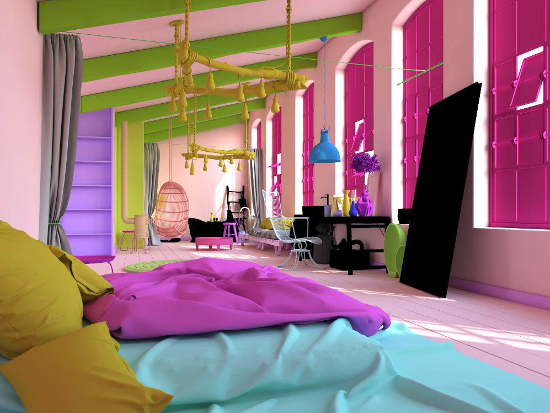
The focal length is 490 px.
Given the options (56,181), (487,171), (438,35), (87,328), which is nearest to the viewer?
(87,328)

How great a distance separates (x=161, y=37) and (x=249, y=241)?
7.89 meters

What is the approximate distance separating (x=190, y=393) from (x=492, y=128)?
4.60 m

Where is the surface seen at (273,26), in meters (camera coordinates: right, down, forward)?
(-0.03, -2.76, 7.53)

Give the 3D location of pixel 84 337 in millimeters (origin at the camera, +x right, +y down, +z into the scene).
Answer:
(-789, 542, 2013)

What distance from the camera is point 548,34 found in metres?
4.69

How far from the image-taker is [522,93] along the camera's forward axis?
4.91m

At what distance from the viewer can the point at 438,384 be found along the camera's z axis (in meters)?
2.44

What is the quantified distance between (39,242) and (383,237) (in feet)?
18.1

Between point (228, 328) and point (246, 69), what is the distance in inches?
142

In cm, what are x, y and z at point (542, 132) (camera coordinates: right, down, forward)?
(256, -71, 470)

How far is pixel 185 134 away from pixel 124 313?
13316mm

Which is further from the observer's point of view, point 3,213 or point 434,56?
point 434,56

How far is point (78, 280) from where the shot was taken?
2.90 metres

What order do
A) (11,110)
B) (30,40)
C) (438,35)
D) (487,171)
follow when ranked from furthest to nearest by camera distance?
(438,35)
(487,171)
(30,40)
(11,110)

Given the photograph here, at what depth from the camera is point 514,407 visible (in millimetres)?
2079

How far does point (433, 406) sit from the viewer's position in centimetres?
216

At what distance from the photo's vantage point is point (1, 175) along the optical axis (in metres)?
3.50

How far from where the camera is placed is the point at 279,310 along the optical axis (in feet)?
8.98

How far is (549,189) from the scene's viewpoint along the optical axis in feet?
15.3

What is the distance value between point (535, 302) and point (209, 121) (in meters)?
12.3

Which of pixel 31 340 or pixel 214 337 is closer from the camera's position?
pixel 31 340

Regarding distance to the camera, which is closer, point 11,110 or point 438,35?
point 11,110
